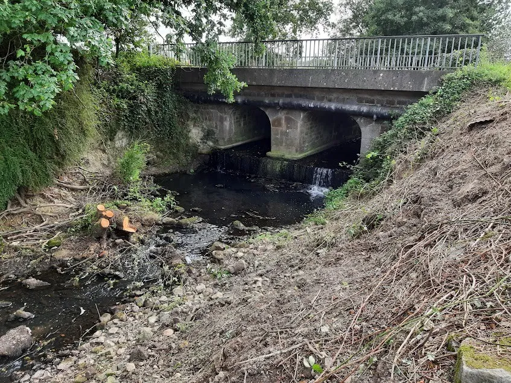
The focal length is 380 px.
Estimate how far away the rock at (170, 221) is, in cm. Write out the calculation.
Edges: (161, 220), (177, 222)
Real size ≈ 37.3 cm
Size in the image = √((177 - 161)² + (222 - 220)²) = 16 px
Depth = focal length × real size / size in the image = 380 × 37.3 / 16 = 885.9 cm
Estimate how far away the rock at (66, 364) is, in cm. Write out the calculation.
Edges: (57, 369), (74, 357)
Real size ≈ 25.5 cm
Size in the image = √((74 - 57)² + (369 - 357)²) = 21 px
Depth = focal length × real size / size in the image = 380 × 25.5 / 21 = 461.4 cm
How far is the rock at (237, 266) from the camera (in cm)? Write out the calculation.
Edges: (229, 272), (245, 262)
Real size ≈ 31.3 cm
Size in the image = √((245 - 229)² + (272 - 262)²) = 19 px
Depth = focal length × real size / size in the image = 380 × 31.3 / 19 = 626.0 cm
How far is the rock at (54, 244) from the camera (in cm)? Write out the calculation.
Edges: (44, 245), (61, 241)
Real size ≈ 35.1 cm
Size in the image = √((61 - 44)² + (245 - 241)²) = 17 px
Depth = focal length × real size / size in the image = 380 × 35.1 / 17 = 784.6 cm
